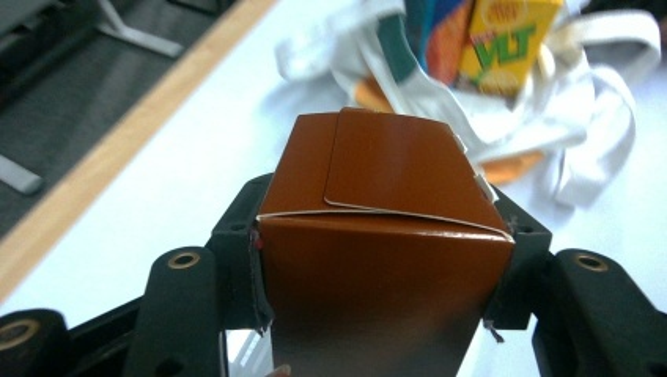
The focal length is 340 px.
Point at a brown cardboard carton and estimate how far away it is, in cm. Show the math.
Pixel: (387, 241)
Edge pixels: (263, 242), (512, 242)
Apparent span = 512 − 263 = 249 px
Physical span ≈ 5.3 cm
Depth = focal length × physical span / apparent span = 340 × 5.3 / 249 = 7.2 cm
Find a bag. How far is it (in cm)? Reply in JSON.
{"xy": [565, 121], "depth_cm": 27.7}
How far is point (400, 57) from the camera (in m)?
0.253
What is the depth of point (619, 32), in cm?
28.4
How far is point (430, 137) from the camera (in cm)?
11.1
